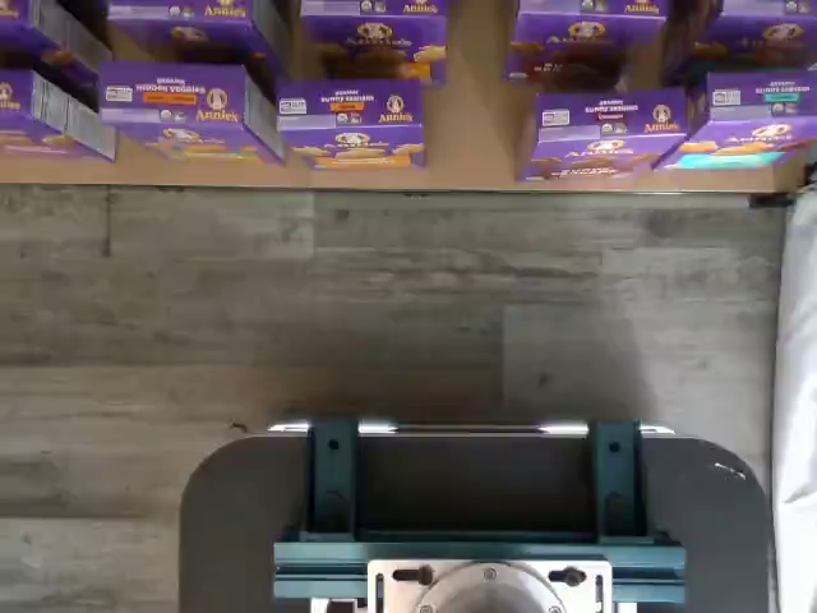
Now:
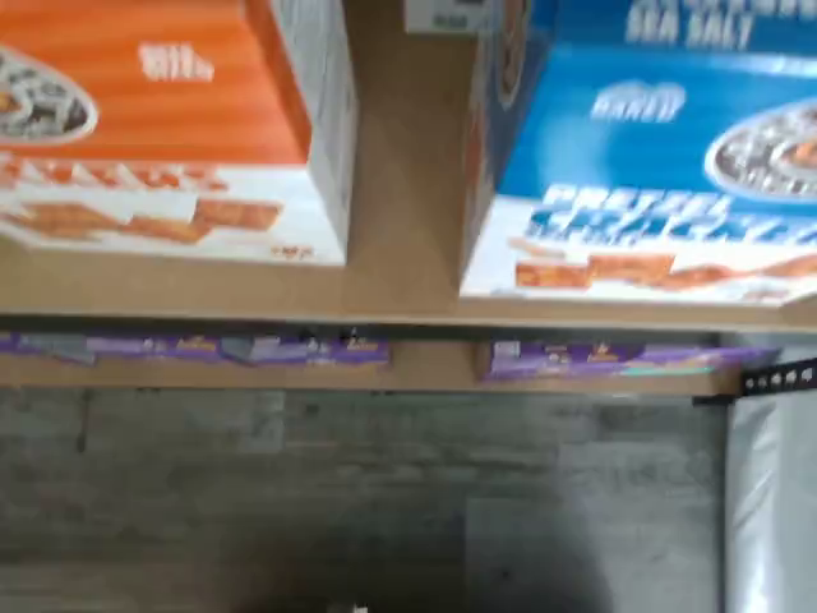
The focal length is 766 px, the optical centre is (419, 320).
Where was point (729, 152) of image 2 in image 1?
out of view
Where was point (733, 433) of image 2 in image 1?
[792, 235]
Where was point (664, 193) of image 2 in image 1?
out of view
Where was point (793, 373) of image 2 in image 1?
out of view
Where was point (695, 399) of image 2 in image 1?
[752, 198]
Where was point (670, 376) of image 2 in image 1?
[729, 170]
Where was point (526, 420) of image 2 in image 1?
[569, 225]
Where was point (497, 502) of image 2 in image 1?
[536, 309]
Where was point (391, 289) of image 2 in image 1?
out of view
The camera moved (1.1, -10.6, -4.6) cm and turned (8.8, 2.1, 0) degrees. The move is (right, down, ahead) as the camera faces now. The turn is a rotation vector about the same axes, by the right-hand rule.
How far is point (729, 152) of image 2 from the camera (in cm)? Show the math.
Same point in image 1: out of view, so can't triangulate
Estimated depth ≈ 16.9 cm
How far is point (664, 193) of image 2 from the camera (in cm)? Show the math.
Same point in image 1: out of view, so can't triangulate
Estimated depth ≈ 19.6 cm
